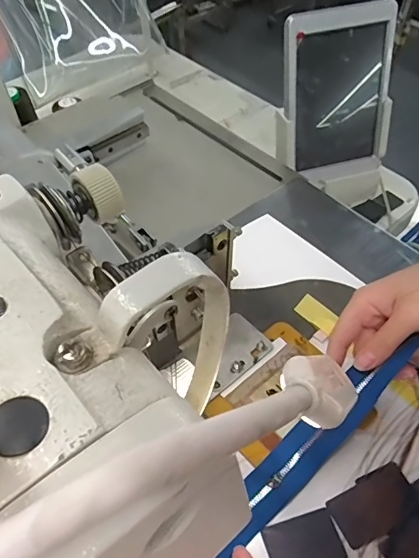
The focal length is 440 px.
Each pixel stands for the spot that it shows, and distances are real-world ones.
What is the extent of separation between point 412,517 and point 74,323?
1.008ft

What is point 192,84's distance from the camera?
0.958 meters

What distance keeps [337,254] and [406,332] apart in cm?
18.9

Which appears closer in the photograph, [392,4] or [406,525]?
[406,525]

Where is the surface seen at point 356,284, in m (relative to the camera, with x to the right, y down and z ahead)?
(0.145, 0.007, 0.444)

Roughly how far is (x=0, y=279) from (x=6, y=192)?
42mm

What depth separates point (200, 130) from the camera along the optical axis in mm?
640

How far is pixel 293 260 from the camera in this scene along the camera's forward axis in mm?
489

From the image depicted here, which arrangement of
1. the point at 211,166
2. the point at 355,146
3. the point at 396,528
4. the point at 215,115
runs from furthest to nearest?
the point at 215,115, the point at 355,146, the point at 211,166, the point at 396,528

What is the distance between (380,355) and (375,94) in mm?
463

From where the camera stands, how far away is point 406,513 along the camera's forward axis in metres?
0.306

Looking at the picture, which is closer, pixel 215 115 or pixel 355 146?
pixel 355 146

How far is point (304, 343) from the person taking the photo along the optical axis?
1.292 feet

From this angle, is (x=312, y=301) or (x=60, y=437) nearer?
(x=60, y=437)

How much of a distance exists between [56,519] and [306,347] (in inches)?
13.48

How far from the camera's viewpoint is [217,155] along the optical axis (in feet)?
1.972

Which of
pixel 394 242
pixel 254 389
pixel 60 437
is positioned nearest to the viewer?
pixel 60 437

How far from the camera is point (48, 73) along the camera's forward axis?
77.8 cm

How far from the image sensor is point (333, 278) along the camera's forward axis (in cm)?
45.9

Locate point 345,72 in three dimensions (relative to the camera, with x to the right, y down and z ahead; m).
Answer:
(0.179, -0.270, 0.622)

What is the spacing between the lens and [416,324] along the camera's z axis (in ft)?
1.064

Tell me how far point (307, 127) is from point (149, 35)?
1.473 ft

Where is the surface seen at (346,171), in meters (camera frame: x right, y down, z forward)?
(0.203, -0.156, 0.681)
